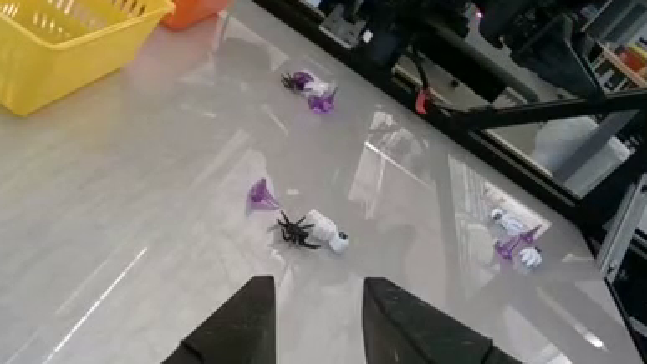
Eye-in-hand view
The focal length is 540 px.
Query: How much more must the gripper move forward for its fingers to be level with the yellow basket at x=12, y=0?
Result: about 31.3 centimetres
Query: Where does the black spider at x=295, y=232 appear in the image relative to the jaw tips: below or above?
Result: above
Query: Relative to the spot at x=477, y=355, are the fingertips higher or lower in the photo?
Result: higher
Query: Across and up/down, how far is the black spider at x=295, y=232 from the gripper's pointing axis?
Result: 0.4 centimetres to the right and 8.4 centimetres down
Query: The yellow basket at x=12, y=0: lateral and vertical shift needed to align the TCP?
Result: 19.6 centimetres to the left and 6.2 centimetres up
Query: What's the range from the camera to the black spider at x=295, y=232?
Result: about 36.0 centimetres
